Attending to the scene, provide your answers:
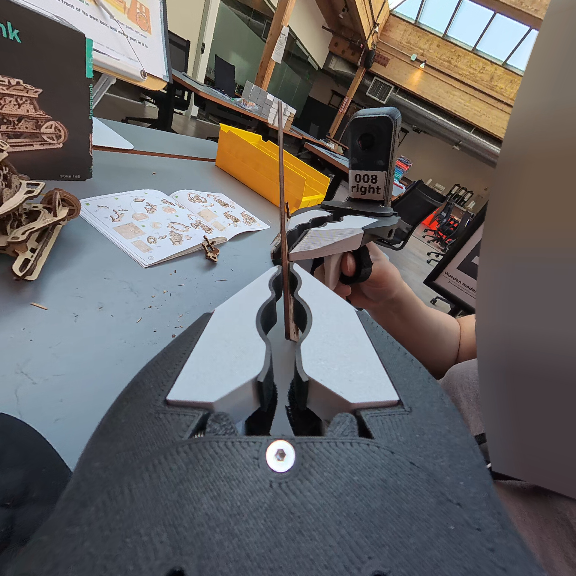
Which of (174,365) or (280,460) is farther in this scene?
(174,365)

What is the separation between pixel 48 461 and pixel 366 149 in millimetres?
320

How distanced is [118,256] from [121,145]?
36.7cm

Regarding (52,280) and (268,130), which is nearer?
(52,280)

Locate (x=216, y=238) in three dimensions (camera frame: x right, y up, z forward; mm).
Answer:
(-113, 78, 379)

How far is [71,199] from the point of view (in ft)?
0.823

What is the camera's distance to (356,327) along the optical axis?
8.8 centimetres

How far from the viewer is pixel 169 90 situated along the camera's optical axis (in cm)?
213.1

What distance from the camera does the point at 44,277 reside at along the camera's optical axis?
22.1 centimetres

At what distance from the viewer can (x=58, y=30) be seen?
9.83 inches

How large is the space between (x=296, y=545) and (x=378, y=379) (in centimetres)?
4.2

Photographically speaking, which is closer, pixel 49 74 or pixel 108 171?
pixel 49 74

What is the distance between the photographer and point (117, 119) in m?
2.695

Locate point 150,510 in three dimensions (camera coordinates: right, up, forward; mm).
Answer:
(-25, -40, 43)

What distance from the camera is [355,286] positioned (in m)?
0.273

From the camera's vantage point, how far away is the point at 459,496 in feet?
0.155

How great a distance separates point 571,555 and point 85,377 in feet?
1.139

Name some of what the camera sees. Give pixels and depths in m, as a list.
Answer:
- yellow bin (265, 168): 0.622 m
- open instruction booklet (168, 221): 0.354 m
- partly built wooden model (28, 218): 0.233 m
- grey table (93, 311): 0.218 m
